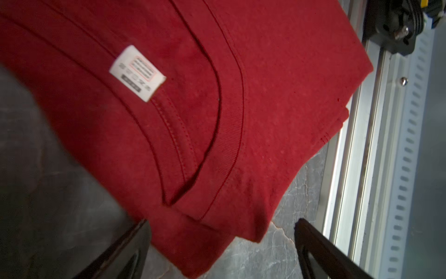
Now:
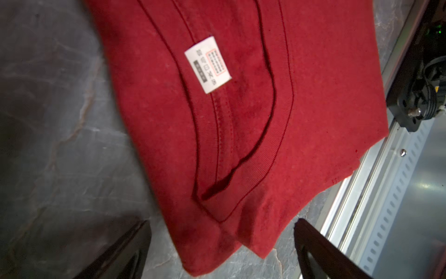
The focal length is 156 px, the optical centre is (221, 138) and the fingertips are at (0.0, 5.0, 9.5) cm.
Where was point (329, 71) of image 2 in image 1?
[276, 29]
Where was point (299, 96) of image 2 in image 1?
[248, 67]
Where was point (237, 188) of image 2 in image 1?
[209, 182]
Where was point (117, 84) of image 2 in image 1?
[55, 125]
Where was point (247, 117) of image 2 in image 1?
[195, 108]
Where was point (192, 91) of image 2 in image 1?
[131, 104]
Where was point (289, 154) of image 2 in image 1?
[258, 129]
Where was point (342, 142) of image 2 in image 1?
[317, 96]
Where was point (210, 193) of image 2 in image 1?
[179, 195]
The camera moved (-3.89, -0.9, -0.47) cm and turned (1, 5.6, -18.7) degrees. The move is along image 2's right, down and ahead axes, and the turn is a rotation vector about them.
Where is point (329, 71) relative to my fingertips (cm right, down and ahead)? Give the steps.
In image 1: (276, 29)
Lens distortion: small
With the camera's turn undone = (276, 29) rotated by (-1, -5.6, 18.7) degrees = (289, 57)
Shift in x = 289 - 329 = -40 px
Pixels from centre = 289 - 221 = 68 px
Depth = (focal length * move right - pixels from centre * move ahead) / shift = (156 * (-3.89) - 68 * (-0.47)) / (-40) = (-606.84 - (-31.96)) / (-40) = -574.88 / (-40) = 14.4 cm
Right of the camera: about 10.0 cm
Down from the camera: about -5.7 cm
Offset = (right, down, depth) - fingertips = (10.0, -5.7, 14.4) - (0.0, 5.0, 9.5) = (10.0, -10.7, 4.9) cm
Between the fingers? no
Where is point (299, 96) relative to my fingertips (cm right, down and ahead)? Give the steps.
In image 1: (248, 67)
Lens distortion: small
With the camera's turn undone = (248, 67) rotated by (-1, -5.6, 18.7) degrees = (253, 81)
Shift in x = 253 - 299 = -46 px
Pixels from centre = 253 - 221 = 32 px
Depth = (focal length * move right - pixels from centre * move ahead) / shift = (156 * (-3.89) - 32 * (-0.47)) / (-46) = (-606.84 - (-15.04)) / (-46) = -591.8 / (-46) = 12.9 cm
Right of the camera: about 6.5 cm
Down from the camera: about -3.2 cm
Offset = (right, down, depth) - fingertips = (6.5, -3.2, 12.9) - (0.0, 5.0, 9.5) = (6.5, -8.2, 3.4) cm
Between the fingers? no
